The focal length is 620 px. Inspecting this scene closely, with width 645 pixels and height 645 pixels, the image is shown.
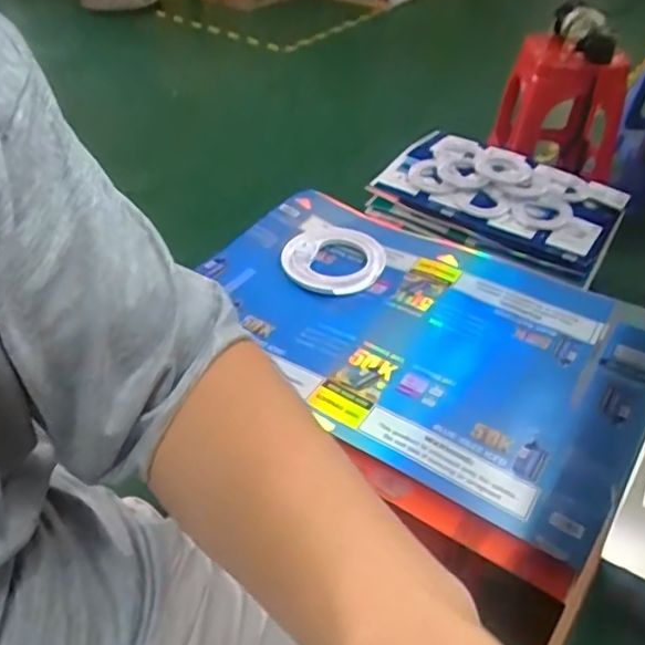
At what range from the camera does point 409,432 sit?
61.9 centimetres

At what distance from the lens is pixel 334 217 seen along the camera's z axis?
913mm

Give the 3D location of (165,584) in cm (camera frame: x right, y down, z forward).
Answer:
(-11.9, 19.9, 46.2)

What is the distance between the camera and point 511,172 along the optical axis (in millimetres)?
1464

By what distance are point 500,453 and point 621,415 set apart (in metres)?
0.146

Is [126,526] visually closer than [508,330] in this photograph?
Yes

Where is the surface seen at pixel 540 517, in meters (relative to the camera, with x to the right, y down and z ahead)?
(0.195, 0.174, 0.551)

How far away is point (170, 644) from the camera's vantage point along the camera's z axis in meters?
0.460

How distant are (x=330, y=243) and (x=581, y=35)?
3.609 feet

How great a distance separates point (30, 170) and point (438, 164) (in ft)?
4.485

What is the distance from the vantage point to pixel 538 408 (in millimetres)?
647

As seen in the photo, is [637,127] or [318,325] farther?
[637,127]

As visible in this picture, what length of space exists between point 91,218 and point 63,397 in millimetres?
86

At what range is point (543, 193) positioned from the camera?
1.432 meters

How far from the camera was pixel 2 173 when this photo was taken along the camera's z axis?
0.696 ft

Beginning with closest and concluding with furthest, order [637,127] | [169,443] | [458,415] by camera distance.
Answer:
[169,443] → [458,415] → [637,127]

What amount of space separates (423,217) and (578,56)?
53.5cm

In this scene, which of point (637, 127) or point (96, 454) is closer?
point (96, 454)

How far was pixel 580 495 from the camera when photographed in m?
0.570

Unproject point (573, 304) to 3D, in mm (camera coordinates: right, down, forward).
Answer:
(308, -22, 761)

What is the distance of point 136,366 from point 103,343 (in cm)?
2.7

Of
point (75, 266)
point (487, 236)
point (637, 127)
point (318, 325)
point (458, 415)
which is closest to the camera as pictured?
point (75, 266)

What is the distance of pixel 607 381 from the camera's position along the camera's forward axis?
0.681 metres
